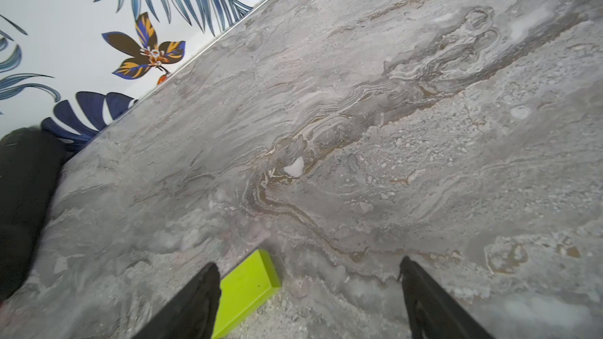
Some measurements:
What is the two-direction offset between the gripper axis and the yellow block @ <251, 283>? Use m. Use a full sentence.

The in-plane displacement from the gripper axis to the yellow block @ <251, 283> amounts to 0.047 m left and 0.077 m down.

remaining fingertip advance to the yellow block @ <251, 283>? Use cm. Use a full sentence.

Moving straight along its axis, the tool tip reaches the level of the yellow block @ <251, 283> after 4.8 cm.

